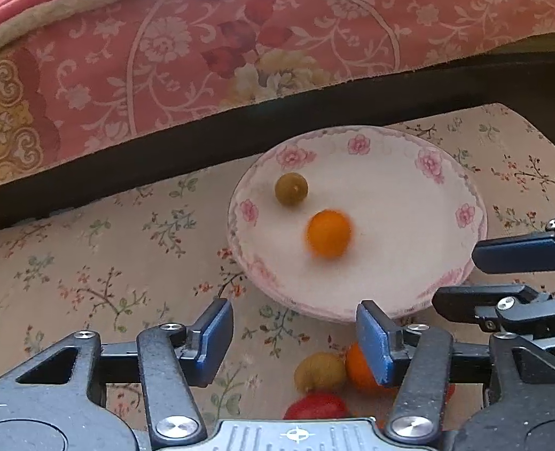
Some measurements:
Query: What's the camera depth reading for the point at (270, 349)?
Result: It's about 24.2 centimetres away.
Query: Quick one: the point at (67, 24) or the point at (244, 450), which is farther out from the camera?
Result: The point at (67, 24) is further.
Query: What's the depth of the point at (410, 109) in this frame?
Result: I'd say 37.6 centimetres.
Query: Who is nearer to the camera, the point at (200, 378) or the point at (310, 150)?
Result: The point at (200, 378) is closer.
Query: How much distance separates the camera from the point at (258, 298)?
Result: It's about 26.7 centimetres away.
